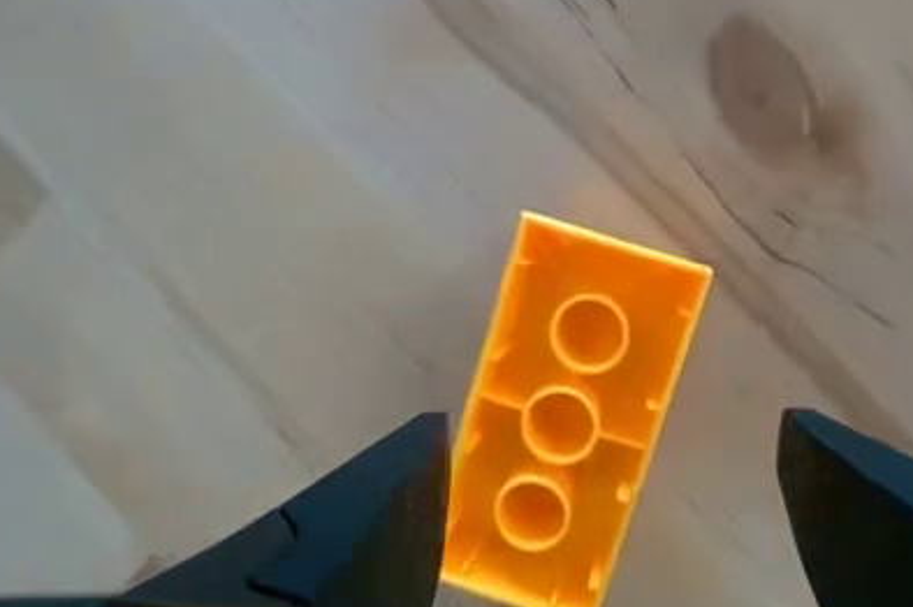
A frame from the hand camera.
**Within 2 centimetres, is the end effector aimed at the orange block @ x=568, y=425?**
yes

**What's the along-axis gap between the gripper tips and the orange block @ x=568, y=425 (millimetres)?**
12

